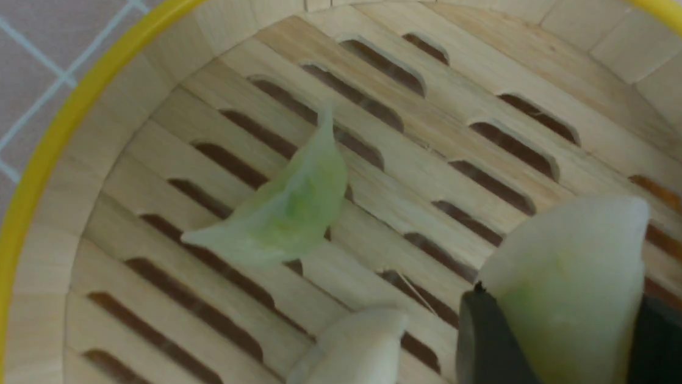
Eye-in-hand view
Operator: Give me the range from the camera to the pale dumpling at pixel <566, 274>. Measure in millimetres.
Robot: 103 mm
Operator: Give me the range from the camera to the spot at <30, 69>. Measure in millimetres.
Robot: 217 mm
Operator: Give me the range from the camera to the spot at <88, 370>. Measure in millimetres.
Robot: 164 mm
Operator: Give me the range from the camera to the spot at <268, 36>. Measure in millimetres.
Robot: 187 mm
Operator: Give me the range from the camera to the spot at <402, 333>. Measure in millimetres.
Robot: 166 mm
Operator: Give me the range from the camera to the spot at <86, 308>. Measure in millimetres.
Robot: 167 mm
